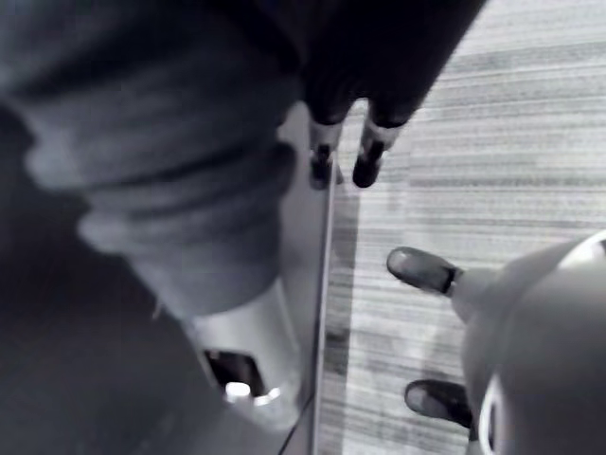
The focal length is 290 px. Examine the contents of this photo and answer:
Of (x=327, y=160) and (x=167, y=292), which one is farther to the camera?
(x=327, y=160)

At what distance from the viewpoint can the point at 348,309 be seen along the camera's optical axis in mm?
588

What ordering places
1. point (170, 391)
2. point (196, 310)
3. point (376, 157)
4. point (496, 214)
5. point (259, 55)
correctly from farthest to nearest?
point (496, 214), point (376, 157), point (170, 391), point (196, 310), point (259, 55)

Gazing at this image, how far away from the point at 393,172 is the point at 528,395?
0.507 m

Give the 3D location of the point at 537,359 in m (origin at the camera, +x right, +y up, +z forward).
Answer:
(0.091, -0.047, 0.106)

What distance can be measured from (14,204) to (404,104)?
0.334 ft

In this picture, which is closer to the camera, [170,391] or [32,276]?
[32,276]

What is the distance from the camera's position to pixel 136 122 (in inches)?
1.67

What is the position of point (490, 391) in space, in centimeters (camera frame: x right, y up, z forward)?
(8.4, -6.6, 12.1)

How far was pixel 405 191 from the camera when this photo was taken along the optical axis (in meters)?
0.556

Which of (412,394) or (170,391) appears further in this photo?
(412,394)

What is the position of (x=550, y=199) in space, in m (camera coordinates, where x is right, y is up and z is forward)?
(0.433, 0.063, 0.478)

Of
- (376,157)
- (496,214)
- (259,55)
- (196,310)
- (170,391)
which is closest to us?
(259,55)

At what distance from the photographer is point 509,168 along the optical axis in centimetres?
49.8

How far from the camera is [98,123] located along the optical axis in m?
0.042

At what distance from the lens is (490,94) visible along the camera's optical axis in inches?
20.18

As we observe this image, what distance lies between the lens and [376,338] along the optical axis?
0.567 meters

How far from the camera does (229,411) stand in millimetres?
159

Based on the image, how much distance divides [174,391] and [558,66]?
0.716 m

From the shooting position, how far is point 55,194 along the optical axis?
2.94 inches

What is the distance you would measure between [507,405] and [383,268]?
46.3 centimetres

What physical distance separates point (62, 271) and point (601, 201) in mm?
682

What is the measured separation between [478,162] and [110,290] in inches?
23.50
